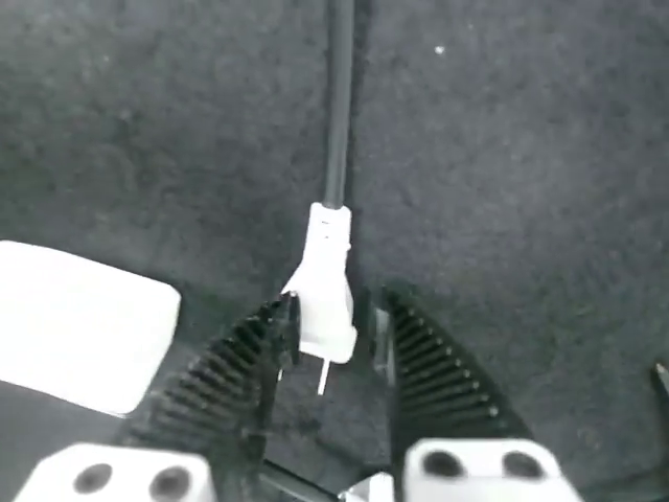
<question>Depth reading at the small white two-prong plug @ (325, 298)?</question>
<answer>122 millimeters</answer>
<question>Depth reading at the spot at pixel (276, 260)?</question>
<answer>123 millimeters</answer>
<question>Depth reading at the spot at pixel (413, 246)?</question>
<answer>119 millimeters</answer>
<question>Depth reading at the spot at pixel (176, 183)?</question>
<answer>114 millimeters</answer>
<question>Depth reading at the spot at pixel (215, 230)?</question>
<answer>120 millimeters</answer>
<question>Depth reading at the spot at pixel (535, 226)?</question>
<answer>115 millimeters</answer>
